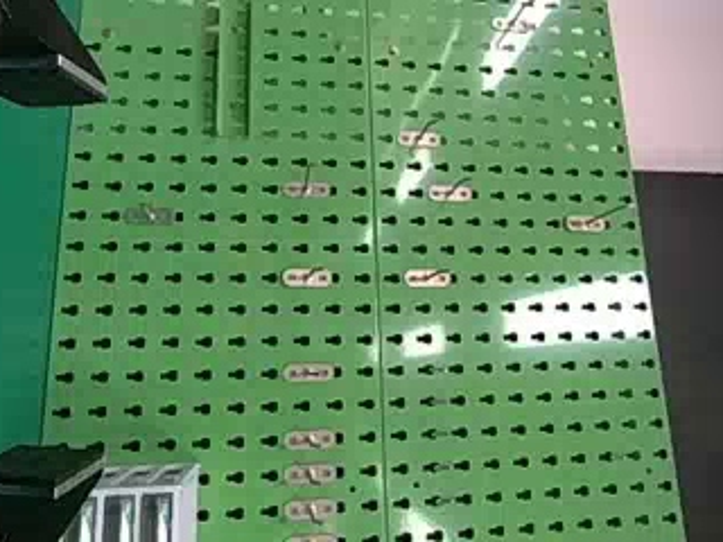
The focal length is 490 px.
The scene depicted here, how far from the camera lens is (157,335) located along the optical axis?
72.6 cm

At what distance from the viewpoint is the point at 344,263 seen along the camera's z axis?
80.3cm

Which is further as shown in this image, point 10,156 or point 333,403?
point 333,403

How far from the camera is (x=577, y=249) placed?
0.88 meters

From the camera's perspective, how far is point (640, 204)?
1.00 metres

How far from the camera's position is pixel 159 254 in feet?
2.46

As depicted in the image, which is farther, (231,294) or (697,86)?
(697,86)

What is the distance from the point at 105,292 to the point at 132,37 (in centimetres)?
44.6

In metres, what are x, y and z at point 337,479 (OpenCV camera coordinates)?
(-0.037, 0.316, 0.732)

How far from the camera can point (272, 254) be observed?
2.566ft

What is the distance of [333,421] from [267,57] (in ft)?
2.07

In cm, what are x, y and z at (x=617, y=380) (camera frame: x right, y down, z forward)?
(43.4, 18.7, 84.8)

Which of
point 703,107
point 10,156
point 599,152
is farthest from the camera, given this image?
point 703,107

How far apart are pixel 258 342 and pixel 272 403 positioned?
0.10 meters

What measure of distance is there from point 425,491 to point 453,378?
0.18 m

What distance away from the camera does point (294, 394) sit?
0.75 m

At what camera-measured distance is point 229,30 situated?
85.0 centimetres

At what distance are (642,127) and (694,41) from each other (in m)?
0.29

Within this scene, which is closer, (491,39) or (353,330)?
(353,330)

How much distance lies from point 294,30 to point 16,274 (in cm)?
61.0

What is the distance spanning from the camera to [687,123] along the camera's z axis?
3.706ft

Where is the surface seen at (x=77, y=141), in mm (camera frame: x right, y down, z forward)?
(-460, -211, 763)

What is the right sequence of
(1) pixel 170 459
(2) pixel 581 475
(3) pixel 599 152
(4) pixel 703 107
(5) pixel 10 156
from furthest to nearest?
(4) pixel 703 107, (3) pixel 599 152, (2) pixel 581 475, (1) pixel 170 459, (5) pixel 10 156
